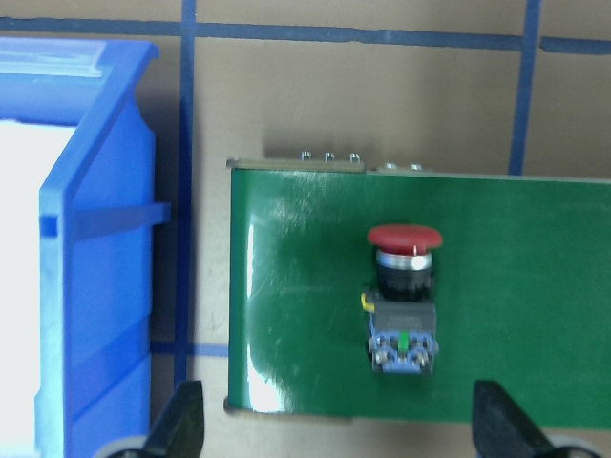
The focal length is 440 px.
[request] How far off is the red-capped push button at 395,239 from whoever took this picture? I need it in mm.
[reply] The depth is 247 mm.
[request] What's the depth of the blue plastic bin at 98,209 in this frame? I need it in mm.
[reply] Around 226 mm.
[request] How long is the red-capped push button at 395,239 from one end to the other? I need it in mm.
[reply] 41 mm, roughly.
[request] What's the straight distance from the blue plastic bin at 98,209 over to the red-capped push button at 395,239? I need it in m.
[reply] ~0.16 m
